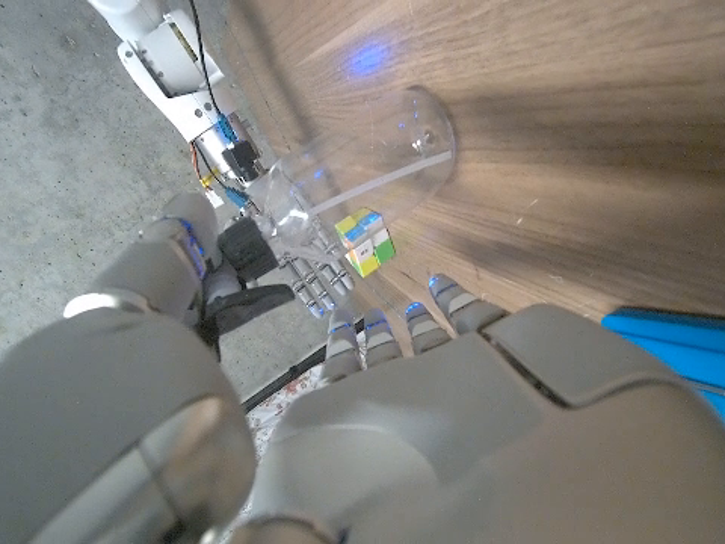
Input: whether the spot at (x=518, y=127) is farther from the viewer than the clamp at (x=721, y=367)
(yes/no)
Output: yes
